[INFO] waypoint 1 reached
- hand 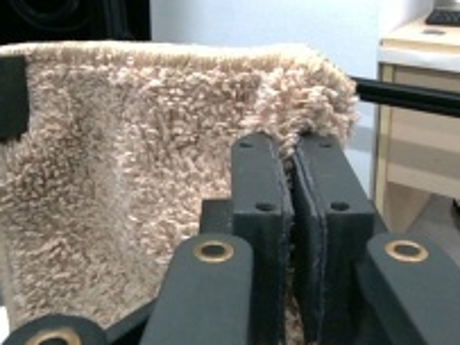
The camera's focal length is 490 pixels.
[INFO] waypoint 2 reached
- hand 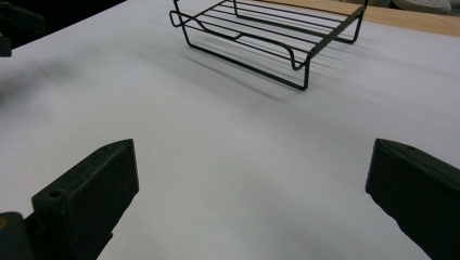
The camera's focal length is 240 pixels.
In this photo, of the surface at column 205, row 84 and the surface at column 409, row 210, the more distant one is the surface at column 205, row 84.
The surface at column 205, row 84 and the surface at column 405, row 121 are twenty centimetres apart.
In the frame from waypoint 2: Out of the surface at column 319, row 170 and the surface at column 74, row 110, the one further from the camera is the surface at column 74, row 110.
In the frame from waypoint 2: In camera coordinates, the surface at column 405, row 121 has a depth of nineteen centimetres.
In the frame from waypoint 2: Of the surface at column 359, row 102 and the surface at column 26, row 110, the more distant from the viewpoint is the surface at column 26, row 110.
